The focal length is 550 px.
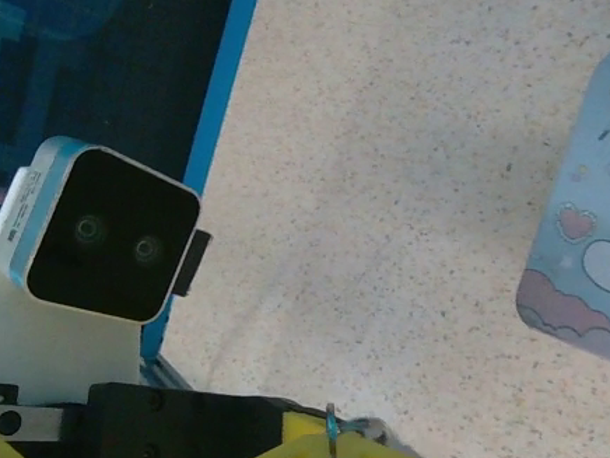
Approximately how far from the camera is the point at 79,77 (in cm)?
63.9

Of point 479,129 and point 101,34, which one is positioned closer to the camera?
point 479,129

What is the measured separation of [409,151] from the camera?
420 mm

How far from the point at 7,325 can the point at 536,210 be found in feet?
0.94

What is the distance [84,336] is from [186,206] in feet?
0.16

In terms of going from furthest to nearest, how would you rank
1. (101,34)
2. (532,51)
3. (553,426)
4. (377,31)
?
(101,34) > (377,31) > (532,51) > (553,426)

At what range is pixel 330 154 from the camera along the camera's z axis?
0.49m

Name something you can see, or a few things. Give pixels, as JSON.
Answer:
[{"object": "key", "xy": [329, 427]}]

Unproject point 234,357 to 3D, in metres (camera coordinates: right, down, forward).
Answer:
(-0.071, 0.130, 0.550)

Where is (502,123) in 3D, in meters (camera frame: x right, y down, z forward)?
(0.131, -0.069, 0.359)

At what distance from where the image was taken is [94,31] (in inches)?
25.10

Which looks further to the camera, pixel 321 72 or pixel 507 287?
pixel 321 72

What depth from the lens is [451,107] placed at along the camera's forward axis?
396 millimetres

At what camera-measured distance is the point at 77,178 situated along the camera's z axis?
141mm

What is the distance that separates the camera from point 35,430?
0.14 meters

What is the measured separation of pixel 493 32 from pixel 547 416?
0.26 meters

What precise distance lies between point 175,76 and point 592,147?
22.46 inches

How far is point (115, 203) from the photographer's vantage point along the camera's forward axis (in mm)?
150
